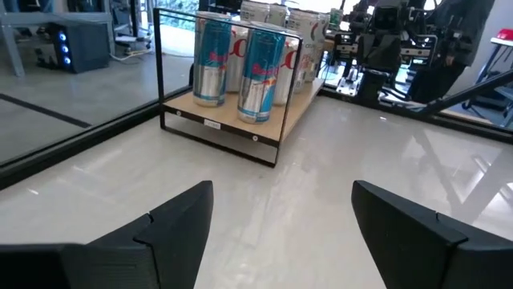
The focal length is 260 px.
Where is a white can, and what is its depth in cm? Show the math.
Pixel: (239, 41)
Opposite edges: (232, 92), (240, 26)
Apparent span = √((240 − 232)² + (92 − 26)²) = 66 px
Physical span ≈ 10.6 cm
Depth = focal length × physical span ÷ apparent span = 260 × 10.6 ÷ 66 = 41.8 cm
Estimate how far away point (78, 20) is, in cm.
276.8
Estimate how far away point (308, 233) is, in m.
0.289
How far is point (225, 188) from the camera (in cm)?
33.5
